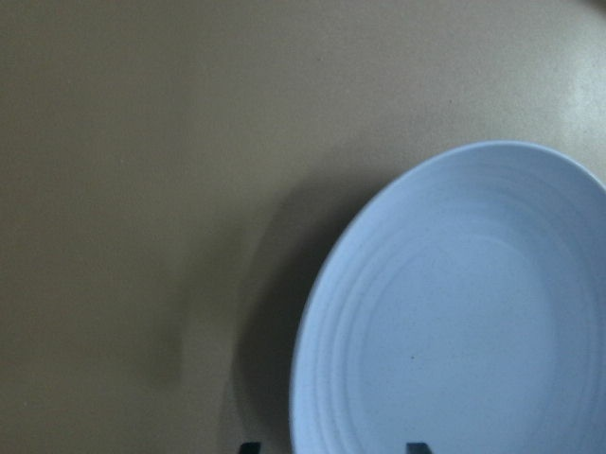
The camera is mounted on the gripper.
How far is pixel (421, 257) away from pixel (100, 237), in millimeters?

About 144 millimeters

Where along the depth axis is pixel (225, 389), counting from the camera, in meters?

About 0.189 meters

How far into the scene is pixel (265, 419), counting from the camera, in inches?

About 7.8 inches

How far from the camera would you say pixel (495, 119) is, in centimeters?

About 24.0 centimeters

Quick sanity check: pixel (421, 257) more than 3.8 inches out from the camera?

Yes

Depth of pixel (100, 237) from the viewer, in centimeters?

About 16.7 centimeters

